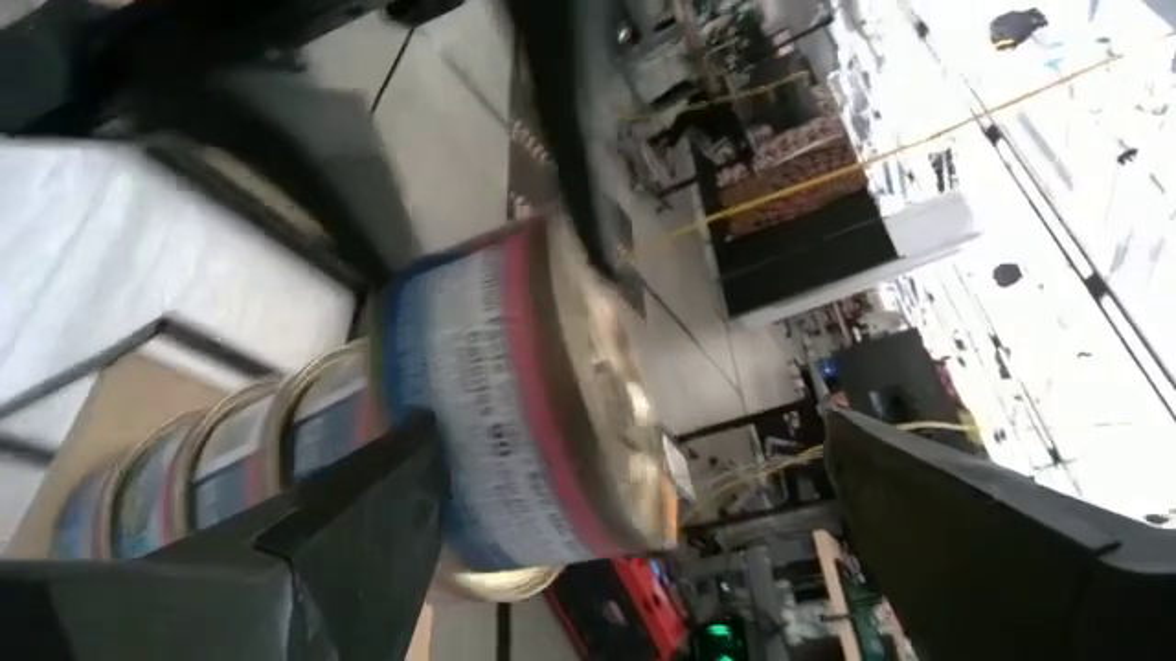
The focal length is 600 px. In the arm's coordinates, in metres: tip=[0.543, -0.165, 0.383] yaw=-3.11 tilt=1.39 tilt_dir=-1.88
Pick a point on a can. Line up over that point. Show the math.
Can: at (500, 347)
Spot straight below the gripper: (603, 452)
Offset right in the picture ~ -0.023 m
Offset up in the picture ~ 0.013 m
Picture right, in the arm's axes = (cos(yaw), sin(yaw)) = (cos(-3.11), sin(-3.11)) = (-1.000, -0.032)
Picture up, in the arm's axes = (-sin(yaw), cos(yaw)) = (0.032, -1.000)
Move = offset right * picture right + offset up * picture up = -0.023 * (-1.000, -0.032) + 0.013 * (0.032, -1.000) = (0.023, -0.012) m
Goal = tip + move = (0.543, -0.165) + (0.023, -0.012) = (0.566, -0.177) m
Length of the move = sqrt(0.023**2 + (-0.012)**2) = 0.026 m
Lined up before the move (within 0.02 m)? 0.026 >= 0.02, so no
